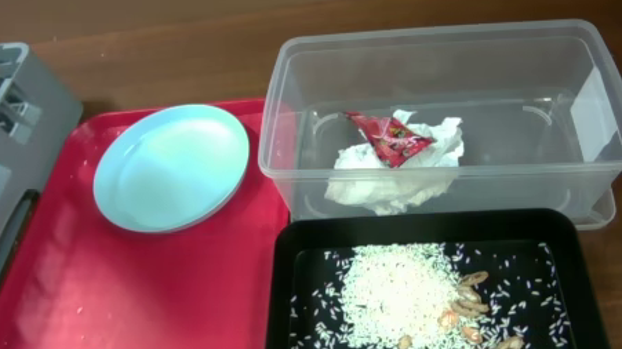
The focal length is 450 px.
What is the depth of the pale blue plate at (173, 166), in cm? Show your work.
Physical span ≈ 18.3 cm
Opposite edges: (98, 206), (246, 132)
Apparent span = √((246 - 98)² + (206 - 132)²) = 165 px
Depth = focal length × physical span / apparent span = 450 × 18.3 / 165 = 49.9 cm
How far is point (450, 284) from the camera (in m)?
0.413
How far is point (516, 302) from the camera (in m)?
0.399
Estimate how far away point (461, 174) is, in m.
0.364
